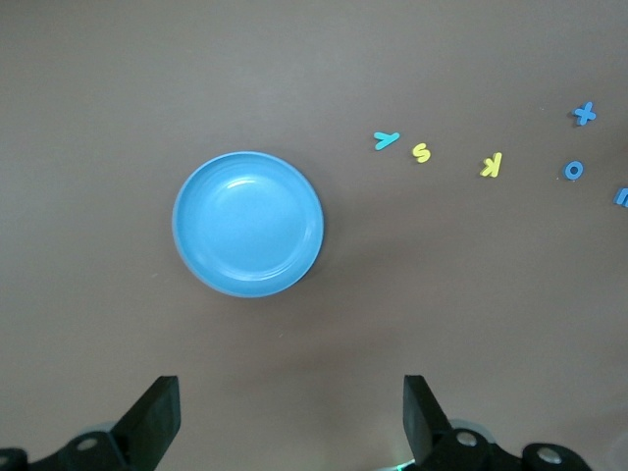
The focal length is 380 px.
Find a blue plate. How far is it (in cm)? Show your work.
Position in the image: (247, 216)
Edge pixels: (195, 171), (300, 277)
Apparent size = √((300 − 195)² + (277 − 171)²) = 149 px
True size ≈ 19.7 cm
Depth = focal length × true size / apparent size = 380 × 19.7 / 149 = 50.2 cm
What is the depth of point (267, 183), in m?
0.511
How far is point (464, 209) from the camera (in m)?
0.539
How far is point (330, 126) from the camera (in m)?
0.503
